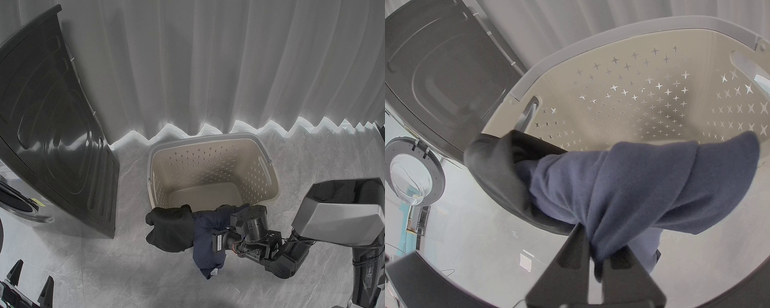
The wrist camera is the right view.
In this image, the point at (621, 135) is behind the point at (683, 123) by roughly 11.4 centimeters.
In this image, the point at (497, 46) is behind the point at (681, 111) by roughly 9.9 centimeters.
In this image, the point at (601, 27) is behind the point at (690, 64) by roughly 23.0 centimeters.
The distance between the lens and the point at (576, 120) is 34.1 centimeters.
